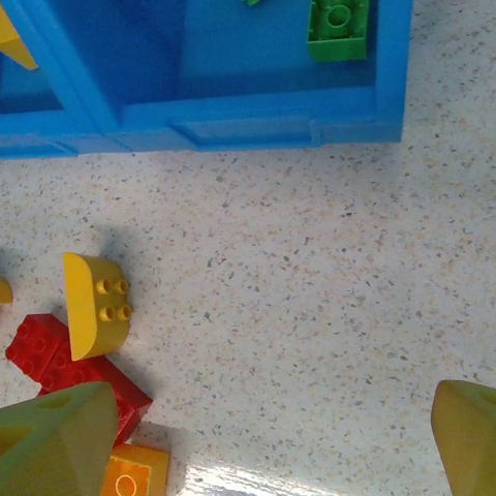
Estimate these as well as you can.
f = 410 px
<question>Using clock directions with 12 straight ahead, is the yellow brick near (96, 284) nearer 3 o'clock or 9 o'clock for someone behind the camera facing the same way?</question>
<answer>9 o'clock</answer>
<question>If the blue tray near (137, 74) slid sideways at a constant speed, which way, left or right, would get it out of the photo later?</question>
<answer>right</answer>
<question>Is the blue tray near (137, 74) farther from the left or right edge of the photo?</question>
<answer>right</answer>
